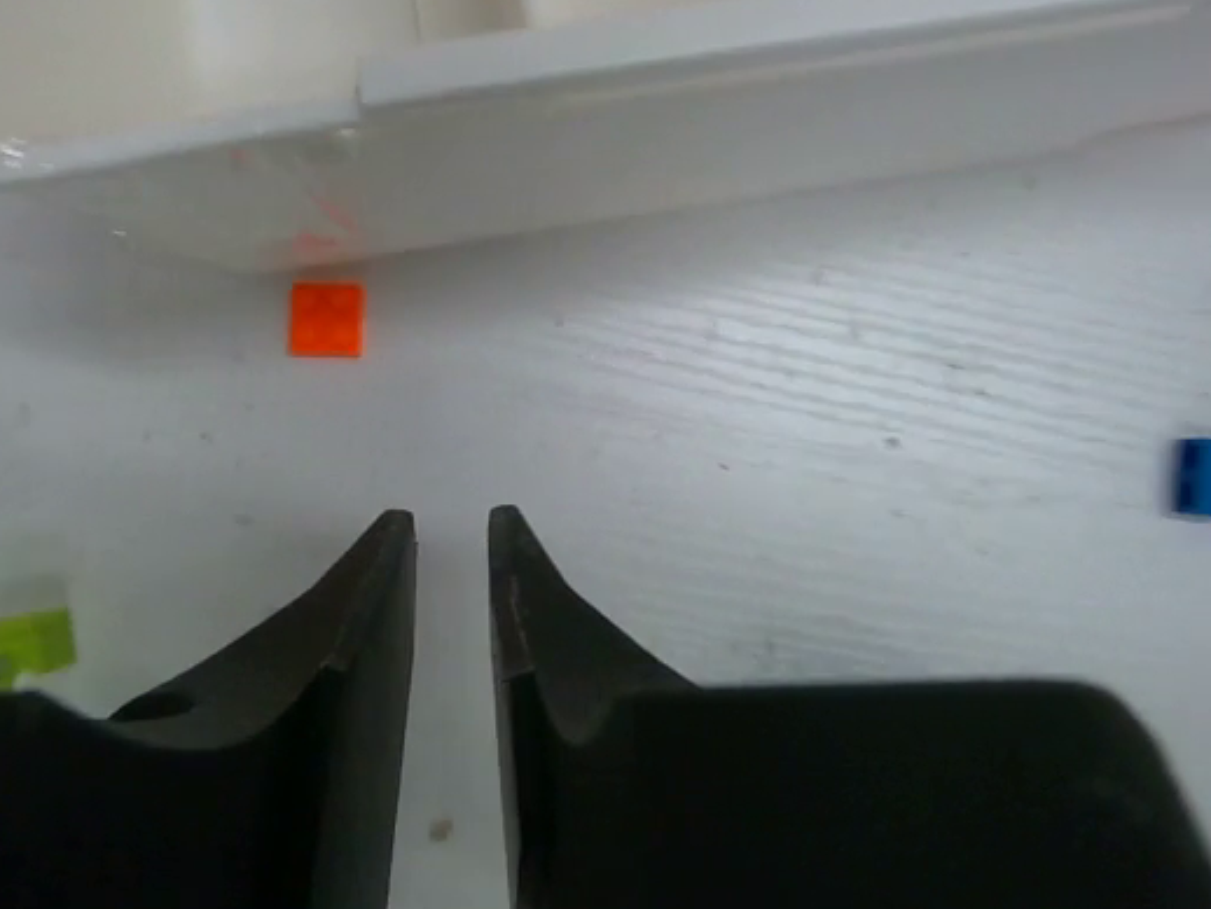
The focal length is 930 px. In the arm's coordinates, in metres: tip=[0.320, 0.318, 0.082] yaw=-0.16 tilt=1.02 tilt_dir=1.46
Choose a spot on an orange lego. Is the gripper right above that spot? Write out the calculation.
Orange lego: pixel (326, 325)
Where the gripper would land: (482, 532)
Gap right in the image ≈ -0.035 m
Gap up in the image ≈ 0.046 m
Image right, in the arm's axes = (cos(yaw), sin(yaw)) = (cos(-0.16), sin(-0.16)) = (0.987, -0.159)
Image up, in the arm's axes = (-sin(yaw), cos(yaw)) = (0.159, 0.987)
Move = gap right * image right + gap up * image up = -0.035 * (0.987, -0.159) + 0.046 * (0.159, 0.987) = (-0.027, 0.051) m
New position = tip + move = (0.320, 0.318) + (-0.027, 0.051) = (0.293, 0.369) m
Length of the move = sqrt((-0.027)^2 + 0.051^2) = 0.058 m
Lined up (within 0.02 m)? 0.058 >= 0.02, so no
